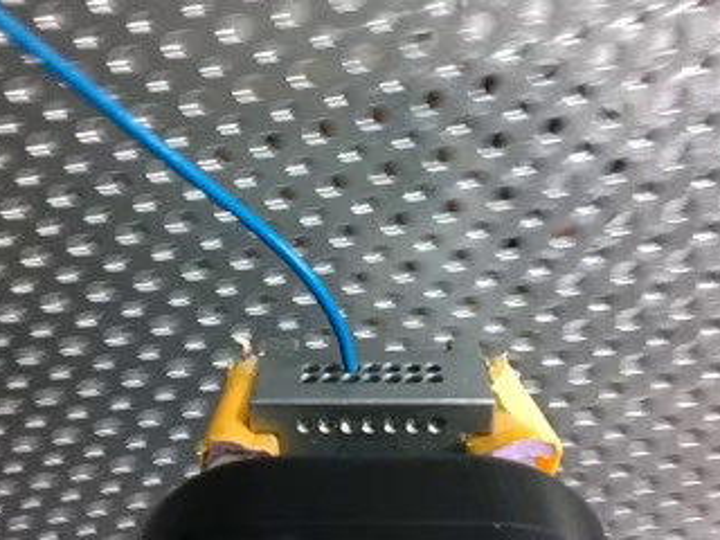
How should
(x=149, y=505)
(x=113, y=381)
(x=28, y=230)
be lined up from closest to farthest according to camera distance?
(x=28, y=230), (x=113, y=381), (x=149, y=505)

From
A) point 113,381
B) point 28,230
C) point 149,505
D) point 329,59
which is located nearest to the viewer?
point 329,59

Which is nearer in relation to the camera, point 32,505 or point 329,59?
point 329,59

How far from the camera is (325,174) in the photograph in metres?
0.25

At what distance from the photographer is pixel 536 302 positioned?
0.27 m

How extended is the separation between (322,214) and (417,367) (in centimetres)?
14.7

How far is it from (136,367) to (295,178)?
0.11 m

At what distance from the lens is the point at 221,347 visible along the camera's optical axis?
27.8 centimetres

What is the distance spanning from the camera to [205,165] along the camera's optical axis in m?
0.25

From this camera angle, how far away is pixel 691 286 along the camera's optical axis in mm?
260

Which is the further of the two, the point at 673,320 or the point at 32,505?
the point at 32,505

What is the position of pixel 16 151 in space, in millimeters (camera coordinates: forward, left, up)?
(254, 127, 44)

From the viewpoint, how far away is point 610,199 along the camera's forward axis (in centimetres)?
24.9

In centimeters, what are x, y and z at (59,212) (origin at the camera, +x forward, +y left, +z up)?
(26.1, 11.5, 2.2)

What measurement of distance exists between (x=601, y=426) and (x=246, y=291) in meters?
0.16

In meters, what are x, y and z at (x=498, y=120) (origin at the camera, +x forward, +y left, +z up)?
(0.241, -0.049, 0.053)

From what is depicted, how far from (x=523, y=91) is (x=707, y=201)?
0.261 ft

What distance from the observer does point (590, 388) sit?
0.28m

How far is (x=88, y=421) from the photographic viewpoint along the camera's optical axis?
0.29 meters

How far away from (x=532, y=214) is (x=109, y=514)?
231 millimetres

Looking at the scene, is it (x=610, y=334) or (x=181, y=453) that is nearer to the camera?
(x=610, y=334)

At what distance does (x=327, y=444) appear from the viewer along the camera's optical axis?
114mm

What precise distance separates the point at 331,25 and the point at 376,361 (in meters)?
0.15
